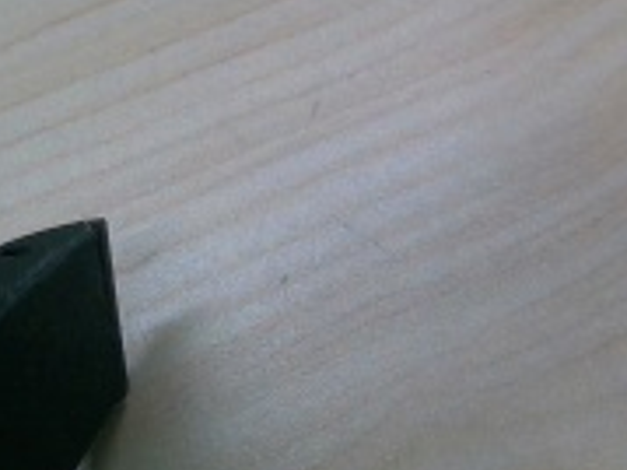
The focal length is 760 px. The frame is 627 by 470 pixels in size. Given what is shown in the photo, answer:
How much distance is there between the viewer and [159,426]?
0.329ft

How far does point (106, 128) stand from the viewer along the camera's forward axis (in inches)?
4.72

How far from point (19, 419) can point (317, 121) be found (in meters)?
0.060

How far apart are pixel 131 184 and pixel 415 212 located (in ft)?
0.137

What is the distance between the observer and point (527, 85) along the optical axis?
0.371 ft

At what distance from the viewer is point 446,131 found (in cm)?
11.1

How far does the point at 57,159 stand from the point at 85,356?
0.045 meters

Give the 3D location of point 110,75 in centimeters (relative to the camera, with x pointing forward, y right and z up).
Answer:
(12.4, -3.1, 2.5)

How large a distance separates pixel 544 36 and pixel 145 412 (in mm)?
80

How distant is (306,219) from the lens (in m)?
0.109

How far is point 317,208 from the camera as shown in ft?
0.359

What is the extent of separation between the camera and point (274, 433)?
0.098m

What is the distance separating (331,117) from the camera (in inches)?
4.54

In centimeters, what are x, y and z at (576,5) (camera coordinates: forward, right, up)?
(11.8, 4.3, 3.7)

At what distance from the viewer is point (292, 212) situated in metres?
0.110

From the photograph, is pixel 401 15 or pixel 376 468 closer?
pixel 376 468

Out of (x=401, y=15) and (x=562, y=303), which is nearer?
(x=562, y=303)

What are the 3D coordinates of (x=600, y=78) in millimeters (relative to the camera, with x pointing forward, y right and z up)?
(112, 44, 24)

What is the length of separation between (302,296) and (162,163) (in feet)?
0.099

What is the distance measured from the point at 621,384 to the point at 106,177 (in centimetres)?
7.8
